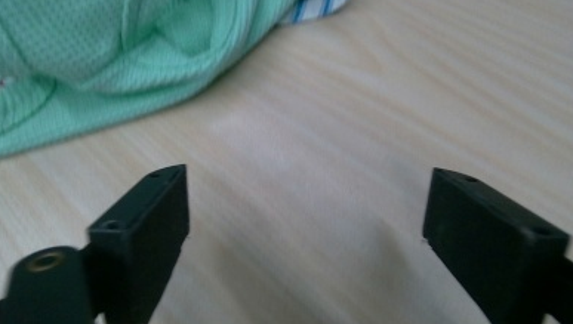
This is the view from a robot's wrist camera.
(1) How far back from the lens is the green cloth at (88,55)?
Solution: 0.124 m
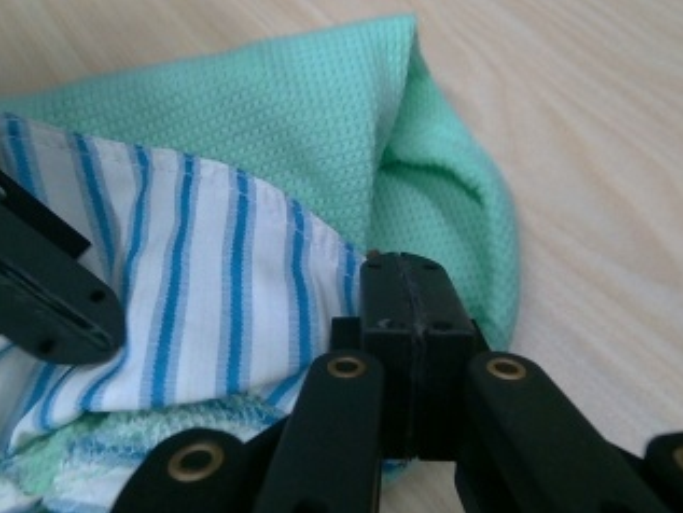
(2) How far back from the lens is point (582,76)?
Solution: 0.156 m
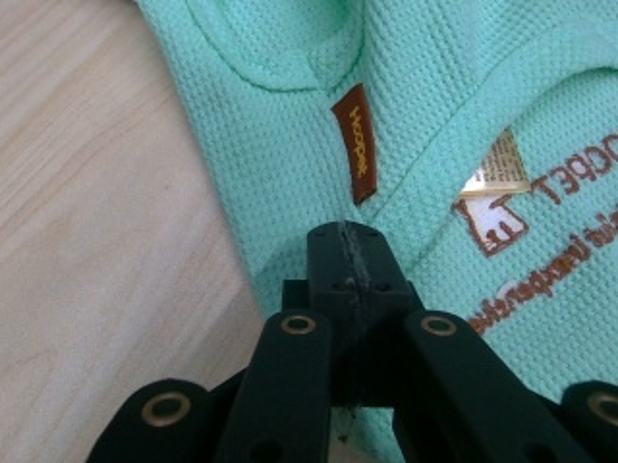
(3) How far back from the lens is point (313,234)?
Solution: 0.097 m
